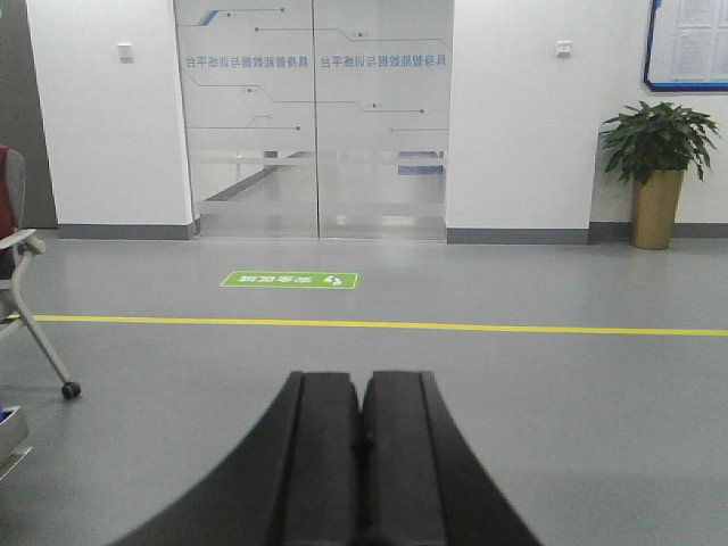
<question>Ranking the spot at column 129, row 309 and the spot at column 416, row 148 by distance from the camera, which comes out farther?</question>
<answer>the spot at column 416, row 148</answer>
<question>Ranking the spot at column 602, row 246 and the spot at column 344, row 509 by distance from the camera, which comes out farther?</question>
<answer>the spot at column 602, row 246</answer>
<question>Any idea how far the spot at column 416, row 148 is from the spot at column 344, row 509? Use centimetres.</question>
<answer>370 cm</answer>
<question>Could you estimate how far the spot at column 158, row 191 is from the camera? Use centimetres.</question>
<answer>382 cm</answer>
